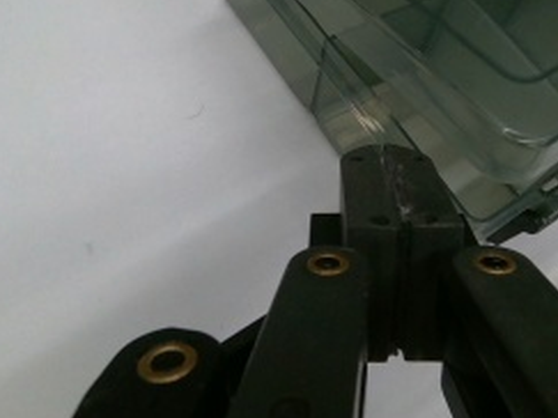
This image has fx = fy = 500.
So how far away from us is the spot at (118,106) in this picture? Answer: ~16.7 centimeters
So how far away from us is the spot at (412,276) in this picture? Answer: ~8.3 centimeters
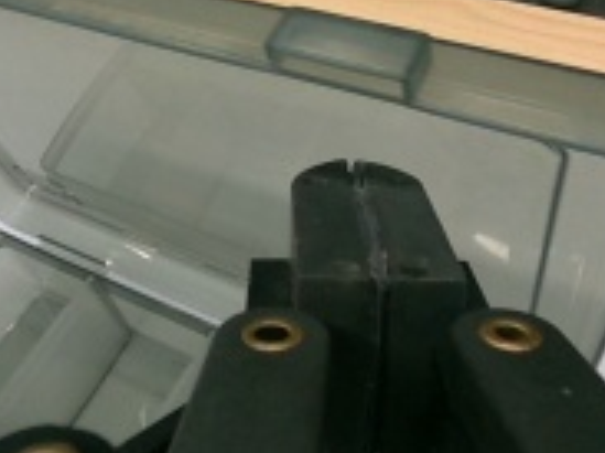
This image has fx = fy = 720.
So how far away from us is the spot at (18,295) in this picture? Answer: ~26.7 centimeters
So how far away from us is the spot at (388,302) in this picture? Answer: ~7.8 centimeters
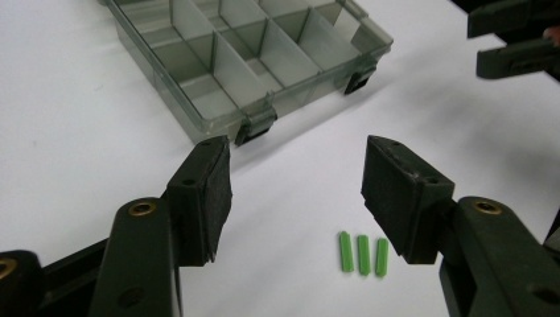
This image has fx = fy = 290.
So how far away from us is the spot at (46,65) in this picture? Answer: ~19.6 centimeters
So how far away from us is the spot at (85,276) in this picture? Answer: ~6.6 centimeters
